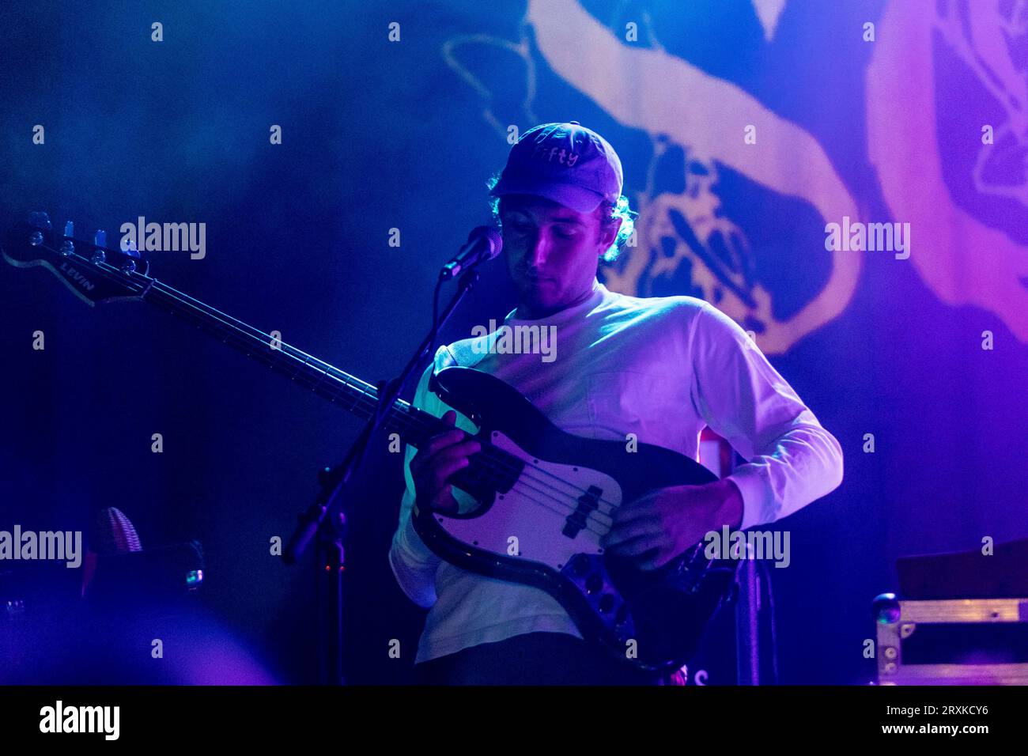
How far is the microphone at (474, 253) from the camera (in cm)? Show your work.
Edge pixels: (439, 273), (501, 240)
Actual size across the view ≈ 10.5 cm
Size in the image = √((501 − 439)² + (273 − 240)²) = 70 px
Focal length ≈ 3230 px
Depth = focal length × actual size / size in the image = 3230 × 10.5 / 70 = 484.5 cm
